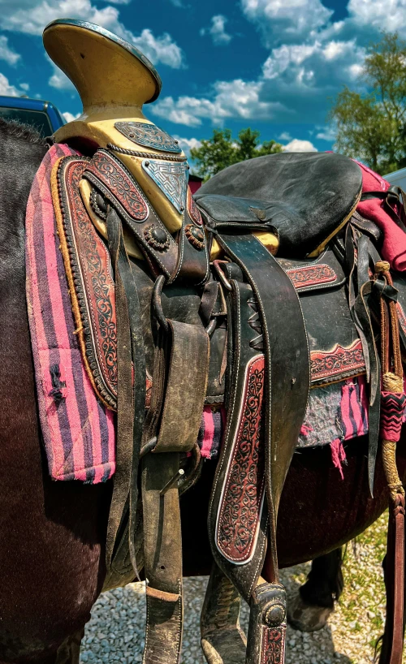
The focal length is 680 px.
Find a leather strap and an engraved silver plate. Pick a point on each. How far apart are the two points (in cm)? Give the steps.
Leather strap: pixel (274, 419), depth ≈ 84.7 cm
Engraved silver plate: pixel (148, 135), depth ≈ 83.4 cm
Difference across the image ≈ 38.1 cm
Depth difference = 84.7 − 83.4 = 1.3 cm
Distance = √(difference across the image² + depth difference²) = √(38.1² + 1.3²) = 38.1 cm
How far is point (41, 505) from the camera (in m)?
0.742
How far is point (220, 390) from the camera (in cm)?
83.9
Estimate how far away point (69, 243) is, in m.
0.755
